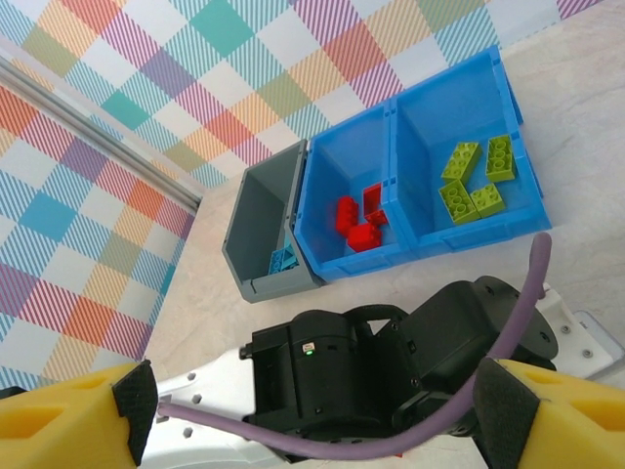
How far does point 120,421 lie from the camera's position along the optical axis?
7.7 centimetres

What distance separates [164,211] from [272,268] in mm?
535

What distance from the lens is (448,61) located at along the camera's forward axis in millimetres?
689

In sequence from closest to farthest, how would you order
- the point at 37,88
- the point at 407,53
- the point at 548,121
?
the point at 548,121 → the point at 407,53 → the point at 37,88

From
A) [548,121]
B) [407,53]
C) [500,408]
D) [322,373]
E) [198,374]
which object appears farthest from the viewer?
[407,53]

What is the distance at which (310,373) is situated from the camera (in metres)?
0.216

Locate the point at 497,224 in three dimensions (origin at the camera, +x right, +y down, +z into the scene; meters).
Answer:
(0.210, -0.013, 0.424)

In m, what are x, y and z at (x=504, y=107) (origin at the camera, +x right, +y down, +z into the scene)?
(0.219, -0.143, 0.426)

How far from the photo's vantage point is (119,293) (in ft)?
3.008

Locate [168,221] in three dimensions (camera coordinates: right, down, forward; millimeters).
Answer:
(-394, -41, 1080)

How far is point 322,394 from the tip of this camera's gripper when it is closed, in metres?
0.124

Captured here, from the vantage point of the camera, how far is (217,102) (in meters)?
0.839

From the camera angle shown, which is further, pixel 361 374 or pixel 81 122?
pixel 81 122

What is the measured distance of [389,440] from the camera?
185 millimetres

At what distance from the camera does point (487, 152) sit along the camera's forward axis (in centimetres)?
51.3

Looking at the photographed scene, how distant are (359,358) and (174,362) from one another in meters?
0.646

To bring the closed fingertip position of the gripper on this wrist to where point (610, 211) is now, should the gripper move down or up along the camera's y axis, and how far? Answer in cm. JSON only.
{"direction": "up", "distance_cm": 6.1}

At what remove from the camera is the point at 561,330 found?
25.8cm

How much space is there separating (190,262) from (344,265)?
528 millimetres

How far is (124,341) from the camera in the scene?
89.7cm

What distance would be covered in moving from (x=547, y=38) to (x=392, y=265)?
0.439 m

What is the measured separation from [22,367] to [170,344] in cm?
26.8

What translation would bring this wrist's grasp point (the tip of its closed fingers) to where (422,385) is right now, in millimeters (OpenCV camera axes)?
(61, 47, 117)

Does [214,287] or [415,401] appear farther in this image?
[214,287]

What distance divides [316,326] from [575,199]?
1.240ft

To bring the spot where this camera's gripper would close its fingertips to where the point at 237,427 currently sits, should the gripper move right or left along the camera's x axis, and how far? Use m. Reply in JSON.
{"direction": "left", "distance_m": 0.039}
